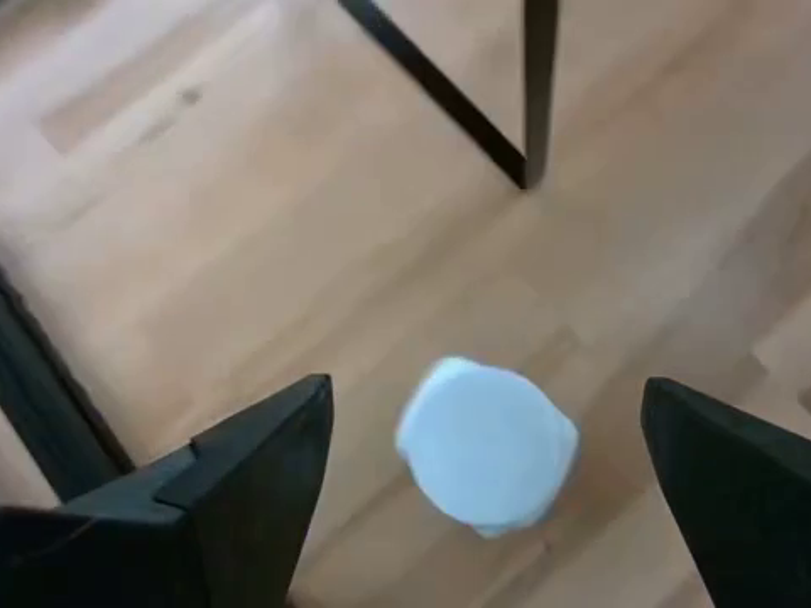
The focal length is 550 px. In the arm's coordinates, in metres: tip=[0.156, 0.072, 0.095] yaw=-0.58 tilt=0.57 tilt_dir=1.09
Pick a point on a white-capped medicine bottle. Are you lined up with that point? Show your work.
White-capped medicine bottle: at (485, 443)
Where the gripper would land: (497, 411)
Gap right in the picture ≈ -0.003 m
Gap up in the picture ≈ -0.008 m
Picture right, in the arm's axes = (cos(yaw), sin(yaw)) = (cos(-0.58), sin(-0.58)) = (0.836, -0.548)
Picture up, in the arm's axes = (-sin(yaw), cos(yaw)) = (0.548, 0.836)
Move = gap right · picture right + gap up · picture up = -0.003 · (0.836, -0.548) + (-0.008) · (0.548, 0.836) = (-0.007, -0.005) m
New position = tip + move = (0.156, 0.072) + (-0.007, -0.005) = (0.149, 0.067) m
Length of the move = √((-0.007)² + (-0.005)²) = 0.009 m
Lined up (within 0.02 m)? 0.009 < 0.02, so yes
